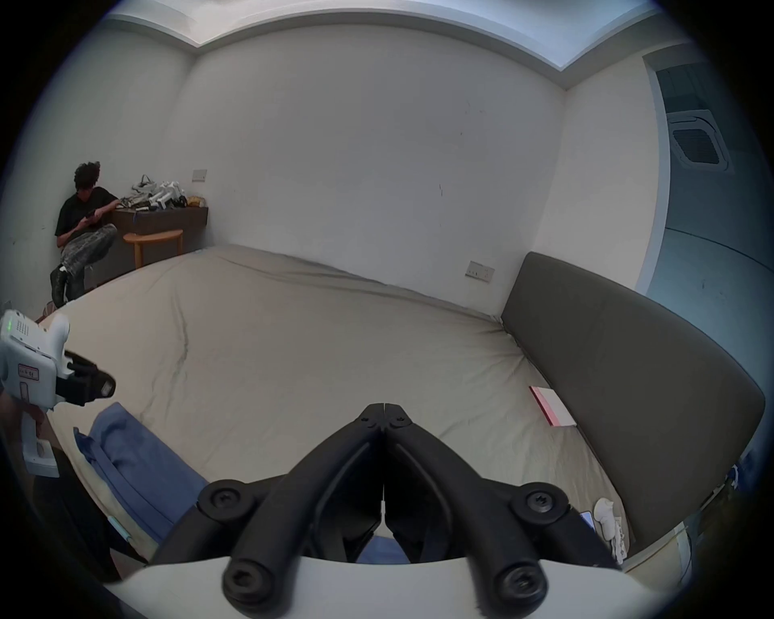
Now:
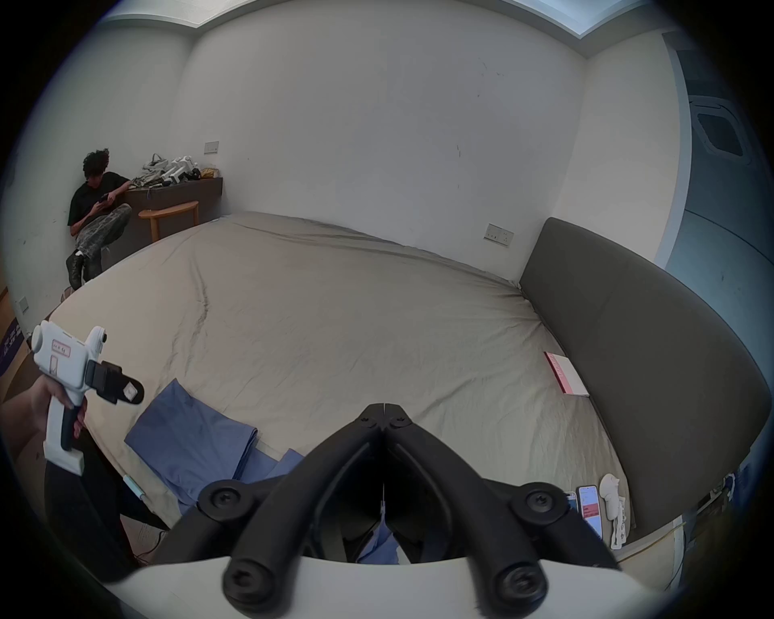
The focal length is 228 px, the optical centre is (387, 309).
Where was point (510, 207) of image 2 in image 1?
[490, 243]
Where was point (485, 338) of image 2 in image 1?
[469, 378]
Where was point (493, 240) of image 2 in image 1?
[474, 277]
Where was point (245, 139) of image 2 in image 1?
[232, 170]
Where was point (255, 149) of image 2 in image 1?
[241, 181]
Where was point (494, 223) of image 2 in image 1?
[475, 260]
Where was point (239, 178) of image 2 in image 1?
[224, 209]
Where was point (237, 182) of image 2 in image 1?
[223, 213]
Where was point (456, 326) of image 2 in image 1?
[440, 367]
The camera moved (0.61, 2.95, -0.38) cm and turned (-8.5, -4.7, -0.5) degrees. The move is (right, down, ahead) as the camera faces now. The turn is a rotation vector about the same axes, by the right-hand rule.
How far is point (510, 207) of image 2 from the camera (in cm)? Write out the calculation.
Match in image 1: (490, 243)
Lens distortion: too large to triangulate
Depth by eye ≈ 115.5 cm
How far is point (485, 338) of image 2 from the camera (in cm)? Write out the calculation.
Match in image 1: (469, 378)
Lens distortion: small
With the camera's turn undone = (469, 378) rotated by (8.5, 4.7, 0.5) degrees = (487, 345)
Disparity in y = 345 − 338 = 7 px, too small to triangulate
Depth by eye ≈ 73.1 cm
